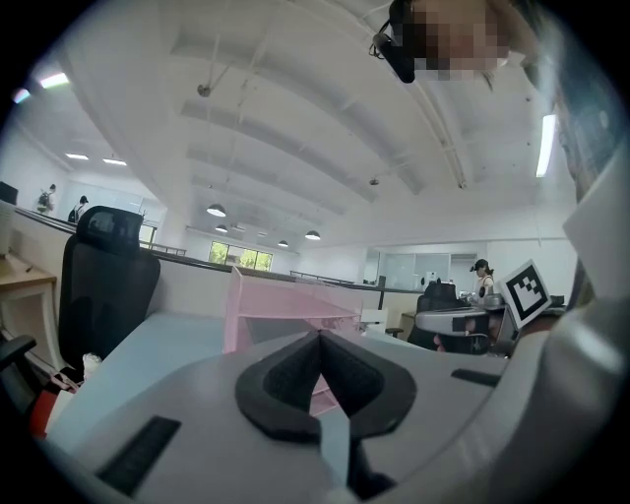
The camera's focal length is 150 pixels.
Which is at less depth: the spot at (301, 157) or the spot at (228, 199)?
I'd say the spot at (301, 157).

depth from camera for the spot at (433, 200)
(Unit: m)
Roughly 2.84 metres.

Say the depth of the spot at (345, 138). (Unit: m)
Looks like 2.30 metres.

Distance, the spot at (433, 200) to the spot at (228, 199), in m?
My estimate is 5.63 metres.

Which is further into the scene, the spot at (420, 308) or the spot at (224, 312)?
The spot at (420, 308) is the farther one.

